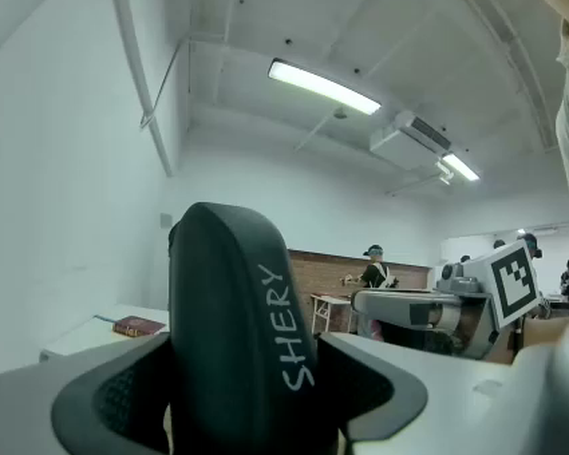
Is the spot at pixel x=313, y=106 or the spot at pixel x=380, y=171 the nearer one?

spot at pixel x=313, y=106

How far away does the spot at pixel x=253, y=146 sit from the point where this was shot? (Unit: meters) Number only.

2.99

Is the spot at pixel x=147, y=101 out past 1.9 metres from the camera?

no

